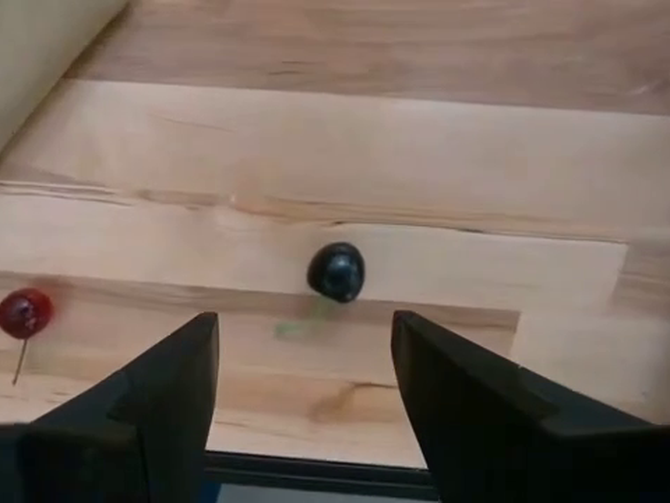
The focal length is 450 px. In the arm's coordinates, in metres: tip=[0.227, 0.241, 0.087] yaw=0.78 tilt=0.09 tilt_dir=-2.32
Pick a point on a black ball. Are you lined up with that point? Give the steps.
Black ball: pixel (335, 274)
Spot straight below the gripper: (314, 216)
Gap right in the picture ~ 0.009 m
Gap up in the picture ~ -0.019 m
Picture right, in the arm's axes = (cos(yaw), sin(yaw)) = (cos(0.78), sin(0.78)) = (0.711, 0.703)
Picture up, in the arm's axes = (-sin(yaw), cos(yaw)) = (-0.703, 0.711)
Move = gap right * picture right + gap up * picture up = 0.009 * (0.711, 0.703) + (-0.019) * (-0.703, 0.711) = (0.020, -0.007) m
New position = tip + move = (0.227, 0.241) + (0.020, -0.007) = (0.247, 0.234) m
Length of the move = sqrt(0.020**2 + (-0.007)**2) = 0.021 m
Lined up (within 0.02 m)? 0.021 >= 0.02, so no
